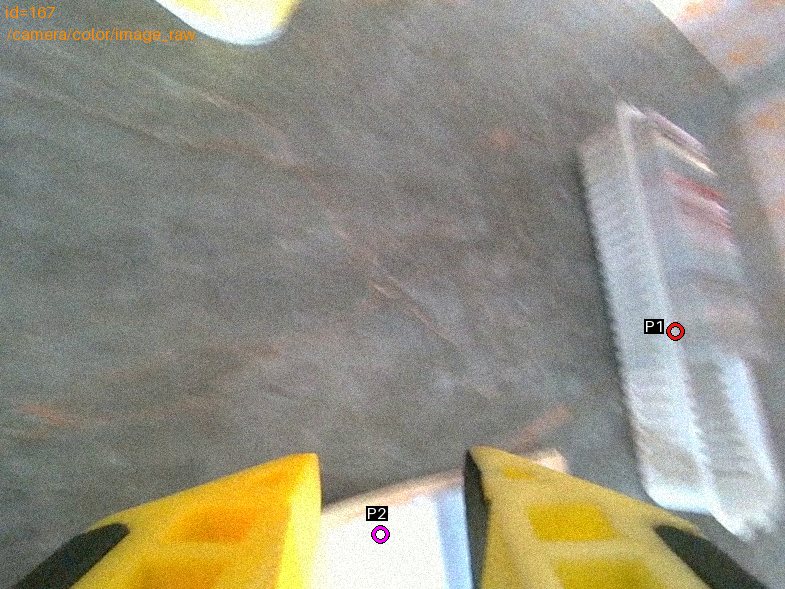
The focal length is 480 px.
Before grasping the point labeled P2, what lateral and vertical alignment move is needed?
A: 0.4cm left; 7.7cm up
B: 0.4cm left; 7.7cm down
B
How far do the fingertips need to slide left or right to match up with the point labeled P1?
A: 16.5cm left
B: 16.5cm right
B
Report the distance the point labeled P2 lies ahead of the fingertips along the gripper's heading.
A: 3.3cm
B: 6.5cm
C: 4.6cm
C
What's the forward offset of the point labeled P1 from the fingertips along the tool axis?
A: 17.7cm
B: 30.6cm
A
